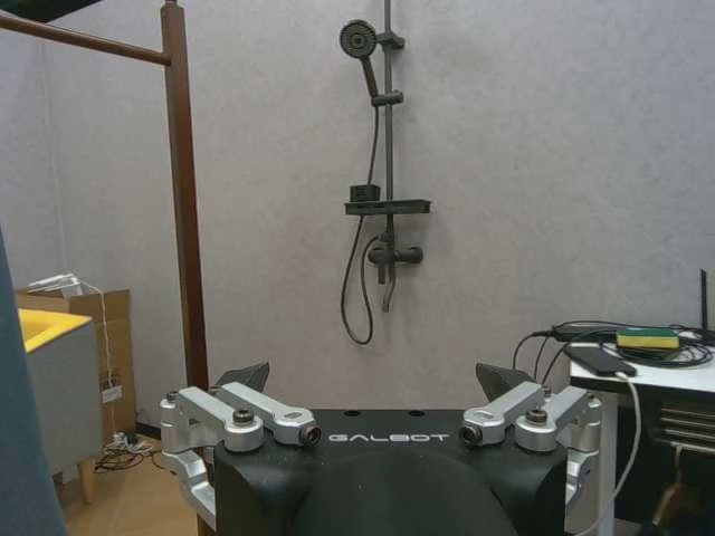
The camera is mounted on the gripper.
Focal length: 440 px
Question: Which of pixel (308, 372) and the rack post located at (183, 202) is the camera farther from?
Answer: pixel (308, 372)

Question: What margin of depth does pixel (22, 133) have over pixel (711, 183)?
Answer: ~108 centimeters

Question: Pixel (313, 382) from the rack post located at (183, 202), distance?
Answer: ~105 centimeters

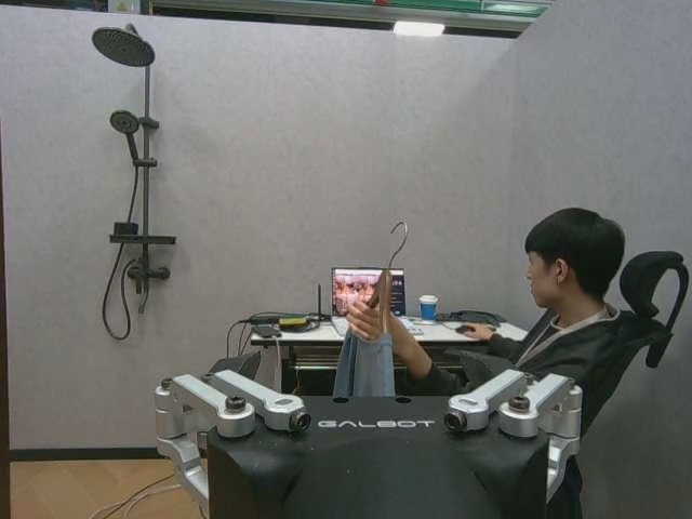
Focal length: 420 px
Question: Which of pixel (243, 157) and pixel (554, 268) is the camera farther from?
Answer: pixel (243, 157)

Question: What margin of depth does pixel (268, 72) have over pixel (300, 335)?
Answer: ~38 centimeters

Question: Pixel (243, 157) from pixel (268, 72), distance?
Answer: ~43 centimeters

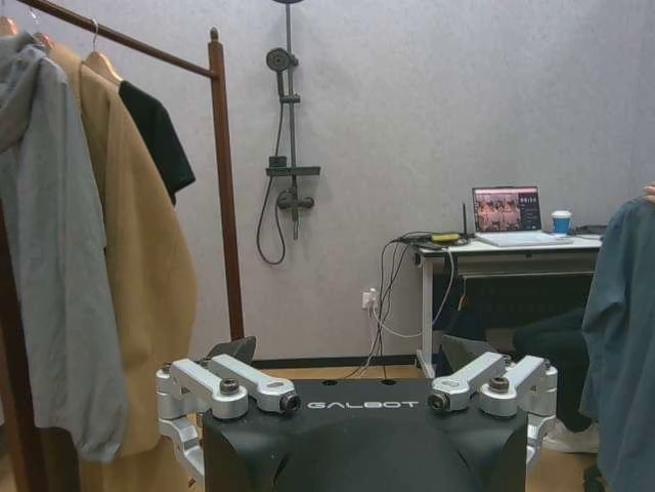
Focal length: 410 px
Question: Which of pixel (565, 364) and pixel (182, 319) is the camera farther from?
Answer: pixel (565, 364)

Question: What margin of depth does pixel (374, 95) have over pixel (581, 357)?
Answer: ~80 centimeters

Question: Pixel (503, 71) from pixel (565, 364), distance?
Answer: ~150 centimeters

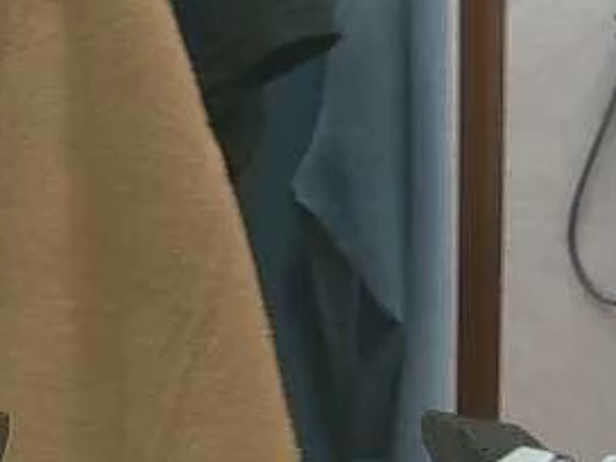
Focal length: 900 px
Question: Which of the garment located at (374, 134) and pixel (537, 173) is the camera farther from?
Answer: pixel (537, 173)

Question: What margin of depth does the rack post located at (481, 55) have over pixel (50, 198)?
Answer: ~57 centimeters

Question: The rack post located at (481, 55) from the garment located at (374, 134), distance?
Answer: ~39 centimeters

